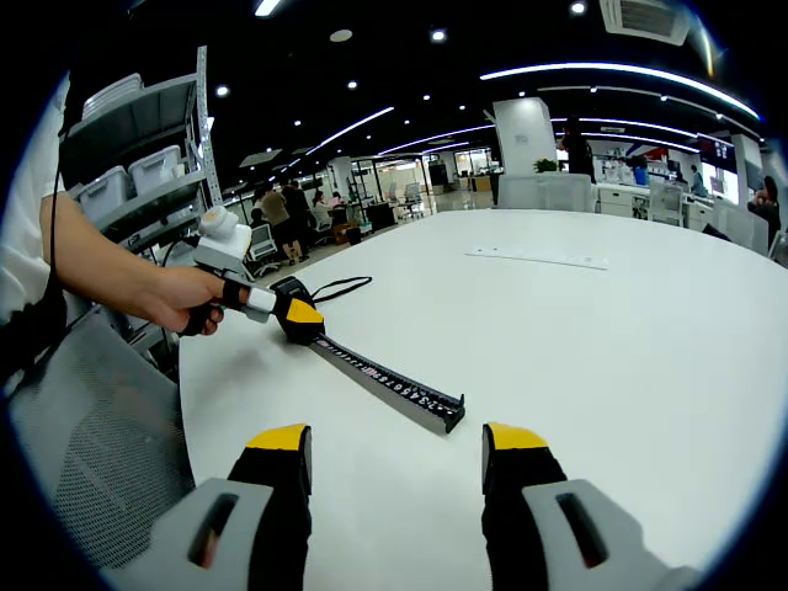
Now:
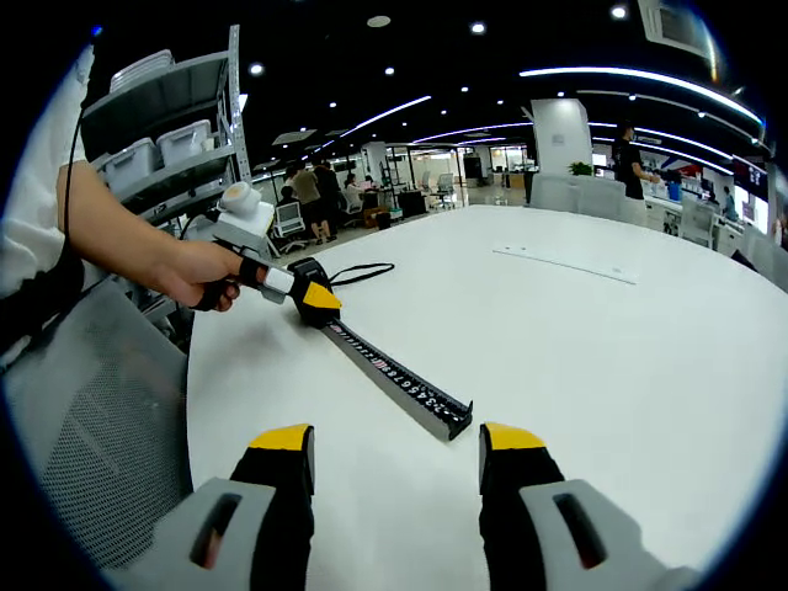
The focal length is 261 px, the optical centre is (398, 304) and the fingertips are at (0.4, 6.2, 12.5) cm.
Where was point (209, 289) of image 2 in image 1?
[195, 314]
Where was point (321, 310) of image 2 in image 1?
[306, 326]
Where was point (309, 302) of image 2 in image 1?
[293, 318]
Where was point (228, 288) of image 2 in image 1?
[212, 312]
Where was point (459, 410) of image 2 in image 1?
[452, 404]
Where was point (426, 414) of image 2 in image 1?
[421, 412]
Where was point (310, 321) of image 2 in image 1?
[296, 339]
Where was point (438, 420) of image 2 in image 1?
[434, 416]
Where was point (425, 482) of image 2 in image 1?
[423, 483]
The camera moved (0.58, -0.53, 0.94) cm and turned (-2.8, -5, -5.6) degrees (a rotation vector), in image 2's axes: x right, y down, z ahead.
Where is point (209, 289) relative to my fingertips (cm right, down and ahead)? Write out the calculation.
Same point in image 1: (195, 314)
Lens distortion: too large to triangulate
Depth ≈ 24.4 cm
Right of the camera ≈ -21.8 cm
Down from the camera ≈ -1.7 cm
From the fingertips = (right, down, depth) - fingertips = (-21.8, -1.7, 24.4) - (0.4, 6.2, 12.5) = (-22.2, -7.9, 11.9) cm
Is that point where the fingertips would close? no
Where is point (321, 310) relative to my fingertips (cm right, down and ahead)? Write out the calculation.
Same point in image 1: (306, 326)
Lens distortion: small
With the camera's turn undone = (306, 326) rotated by (2.8, 5, 5.6) degrees = (330, 305)
Parallax in x = 330 - 321 = 9 px, too small to triangulate
Depth ≈ 32.3 cm
Right of the camera ≈ -9.7 cm
Down from the camera ≈ 0.8 cm
From the fingertips = (right, down, depth) - fingertips = (-9.7, 0.8, 32.3) - (0.4, 6.2, 12.5) = (-10.1, -5.4, 19.8) cm
Is that point where the fingertips would close? no
